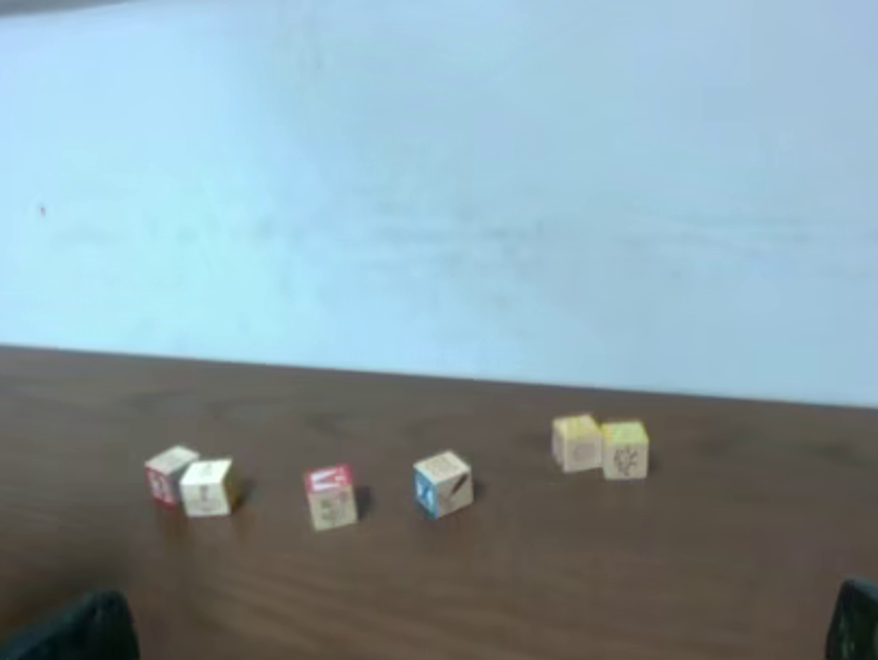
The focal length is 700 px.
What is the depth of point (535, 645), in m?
0.370
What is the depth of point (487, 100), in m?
0.555
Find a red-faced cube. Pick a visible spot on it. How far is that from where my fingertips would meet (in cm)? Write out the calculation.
Where the fingertips would meet: pixel (466, 644), depth: about 9.5 cm
Red-faced cube: pixel (331, 479), depth: about 47.3 cm
Forward = object depth - fingertip depth = 47.3 - 9.5 = 37.8 cm
Right of the fingertips: about -9.1 cm
Down from the fingertips: about 2.8 cm
Straight-line distance = sqrt(forward^2 + right^2 + down^2) = sqrt(37.8^2 + (-9.1)^2 + 2.8^2) = 39.0 cm
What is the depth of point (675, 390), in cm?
61.0
